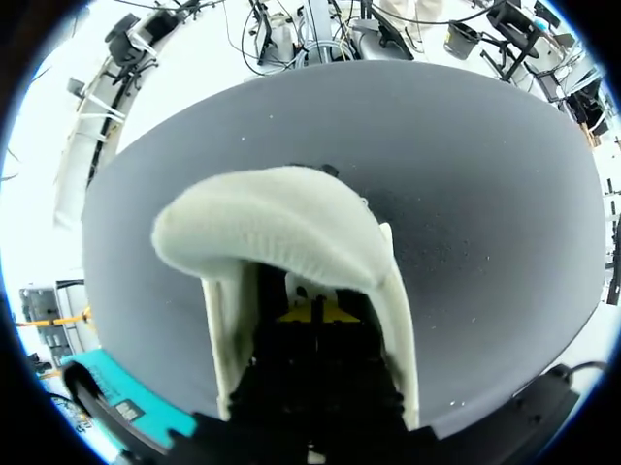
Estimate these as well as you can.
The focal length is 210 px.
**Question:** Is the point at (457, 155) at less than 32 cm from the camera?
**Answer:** Yes.

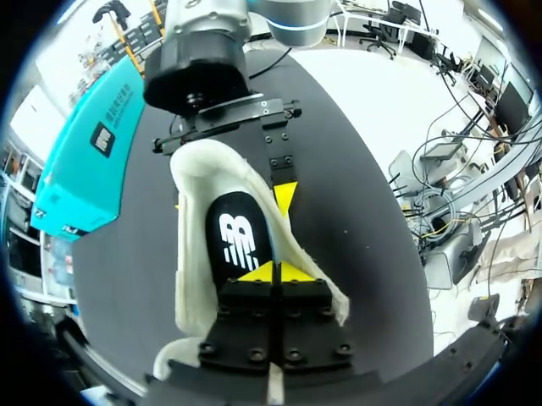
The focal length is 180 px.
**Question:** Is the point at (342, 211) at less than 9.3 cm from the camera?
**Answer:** No.

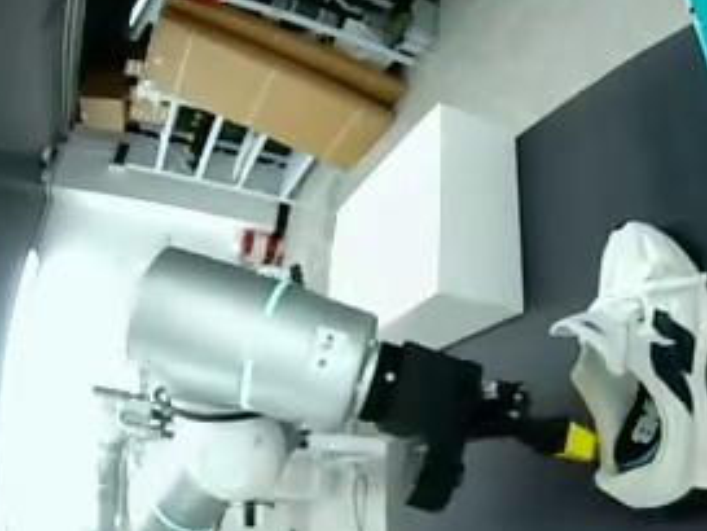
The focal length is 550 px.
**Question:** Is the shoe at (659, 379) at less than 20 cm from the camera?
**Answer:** No.

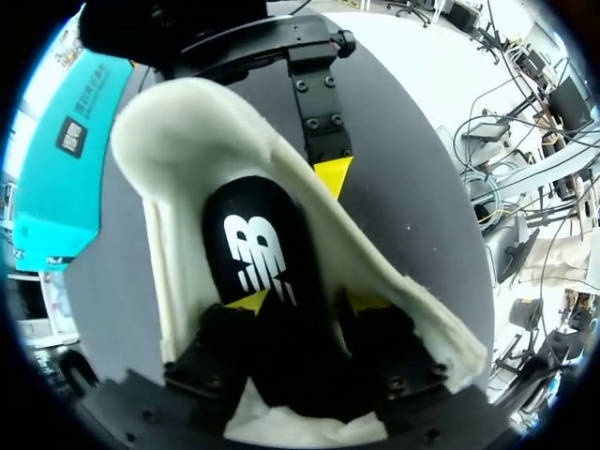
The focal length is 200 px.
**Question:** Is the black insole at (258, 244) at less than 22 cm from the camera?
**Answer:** Yes.

